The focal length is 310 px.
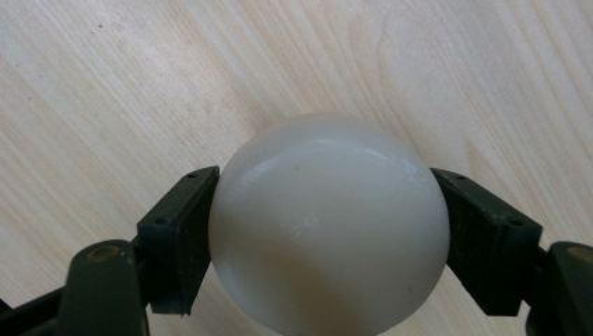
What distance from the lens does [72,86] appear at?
14.4 centimetres

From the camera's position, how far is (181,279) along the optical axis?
2.66 inches

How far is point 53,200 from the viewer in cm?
16.0

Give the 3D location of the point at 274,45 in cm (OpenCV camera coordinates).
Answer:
(-1.0, -5.5, 13.7)

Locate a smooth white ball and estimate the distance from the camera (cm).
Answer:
(329, 226), 7.4 cm

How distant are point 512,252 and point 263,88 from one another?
0.113m

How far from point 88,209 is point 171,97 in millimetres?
77

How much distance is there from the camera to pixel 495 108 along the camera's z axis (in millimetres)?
142

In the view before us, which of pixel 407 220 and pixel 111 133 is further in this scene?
pixel 111 133

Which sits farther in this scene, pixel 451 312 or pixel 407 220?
pixel 451 312

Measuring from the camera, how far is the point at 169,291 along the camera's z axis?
68mm

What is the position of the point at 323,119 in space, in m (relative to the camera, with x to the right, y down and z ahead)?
(0.007, -0.012, 0.078)

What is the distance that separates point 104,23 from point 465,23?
0.528ft

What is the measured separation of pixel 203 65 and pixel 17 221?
135mm

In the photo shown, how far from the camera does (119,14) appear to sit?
135 mm

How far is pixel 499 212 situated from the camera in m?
0.070

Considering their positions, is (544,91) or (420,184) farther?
(544,91)

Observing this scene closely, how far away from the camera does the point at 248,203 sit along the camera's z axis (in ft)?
0.245
